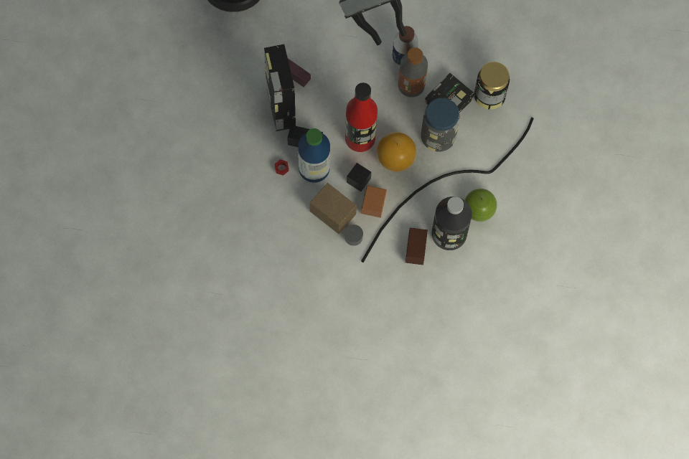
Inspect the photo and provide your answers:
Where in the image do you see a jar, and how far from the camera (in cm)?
(491,85), 338.0 cm

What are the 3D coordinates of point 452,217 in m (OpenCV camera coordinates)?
(0.201, -0.022, 3.247)

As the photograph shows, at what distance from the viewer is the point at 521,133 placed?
3.46 meters

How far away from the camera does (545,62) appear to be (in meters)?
3.51

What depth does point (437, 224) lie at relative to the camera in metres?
3.28

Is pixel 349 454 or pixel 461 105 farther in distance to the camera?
pixel 461 105

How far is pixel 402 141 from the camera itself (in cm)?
337.1

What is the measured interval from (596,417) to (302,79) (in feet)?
2.88

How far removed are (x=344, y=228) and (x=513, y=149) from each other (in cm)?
37.2

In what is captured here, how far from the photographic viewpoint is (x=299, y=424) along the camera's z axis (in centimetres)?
325.1

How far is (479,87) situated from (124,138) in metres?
0.70

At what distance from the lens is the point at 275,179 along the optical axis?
11.206 feet

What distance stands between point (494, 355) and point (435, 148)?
0.43 meters

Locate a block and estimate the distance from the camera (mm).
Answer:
[373,201], 3372 mm

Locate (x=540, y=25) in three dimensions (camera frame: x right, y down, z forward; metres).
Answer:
(0.399, -0.415, 3.538)

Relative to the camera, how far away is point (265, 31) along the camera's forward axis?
352.4 centimetres

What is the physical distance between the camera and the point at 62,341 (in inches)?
129.87
